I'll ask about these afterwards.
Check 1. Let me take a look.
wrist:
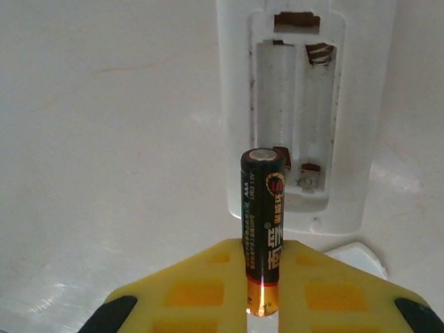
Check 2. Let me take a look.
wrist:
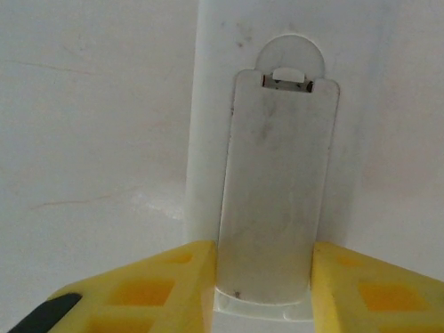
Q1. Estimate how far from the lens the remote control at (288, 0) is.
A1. It's 8.0 centimetres away.

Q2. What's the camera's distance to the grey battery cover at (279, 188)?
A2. Looks like 8.8 centimetres.

